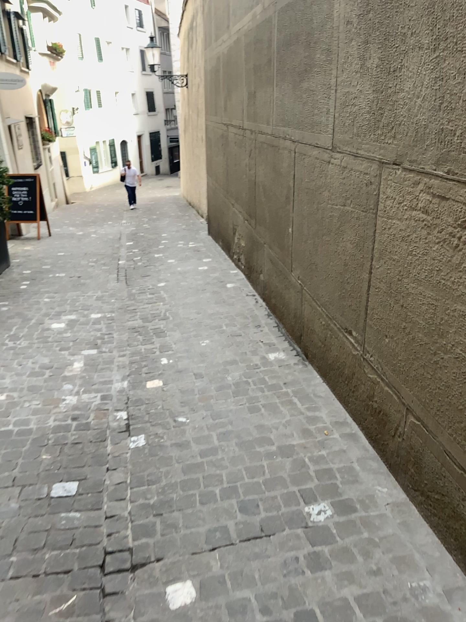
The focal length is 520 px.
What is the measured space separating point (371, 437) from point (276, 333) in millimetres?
1613

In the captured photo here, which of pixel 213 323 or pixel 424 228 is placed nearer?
pixel 424 228

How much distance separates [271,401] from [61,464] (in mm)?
1165

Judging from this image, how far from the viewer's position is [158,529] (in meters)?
2.05

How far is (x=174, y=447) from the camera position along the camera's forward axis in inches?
102

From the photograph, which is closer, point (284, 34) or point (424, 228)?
point (424, 228)

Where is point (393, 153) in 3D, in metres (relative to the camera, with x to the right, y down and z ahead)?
(0.63, -0.59, 2.03)

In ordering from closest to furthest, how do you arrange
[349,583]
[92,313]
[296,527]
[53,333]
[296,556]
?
[349,583], [296,556], [296,527], [53,333], [92,313]

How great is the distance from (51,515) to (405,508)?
1.44 m

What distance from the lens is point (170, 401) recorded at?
3066 millimetres

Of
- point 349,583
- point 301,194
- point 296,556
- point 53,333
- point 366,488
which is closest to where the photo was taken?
point 349,583

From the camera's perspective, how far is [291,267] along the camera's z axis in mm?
3619

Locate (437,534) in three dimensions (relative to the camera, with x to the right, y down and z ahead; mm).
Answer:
(741, 832, 1883)

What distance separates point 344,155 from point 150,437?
1.72 meters

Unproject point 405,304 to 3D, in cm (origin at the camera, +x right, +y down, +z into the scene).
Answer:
(67, 0, 200)

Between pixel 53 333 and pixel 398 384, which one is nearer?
pixel 398 384

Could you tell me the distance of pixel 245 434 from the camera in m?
2.63

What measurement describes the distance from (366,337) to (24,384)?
86.7 inches

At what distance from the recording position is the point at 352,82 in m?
2.37

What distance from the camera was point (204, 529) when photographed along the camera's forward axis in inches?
79.6

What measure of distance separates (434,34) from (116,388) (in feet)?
8.27

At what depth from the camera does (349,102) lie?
7.92 feet

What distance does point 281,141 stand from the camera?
365cm
